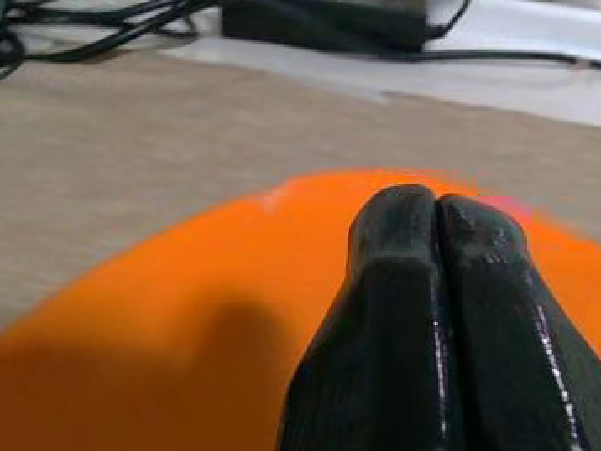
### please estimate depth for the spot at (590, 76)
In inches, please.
16.7

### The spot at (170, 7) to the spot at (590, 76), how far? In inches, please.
10.6

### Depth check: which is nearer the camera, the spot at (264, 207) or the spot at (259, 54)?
spot at (264, 207)

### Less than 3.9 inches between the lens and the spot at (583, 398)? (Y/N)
Y

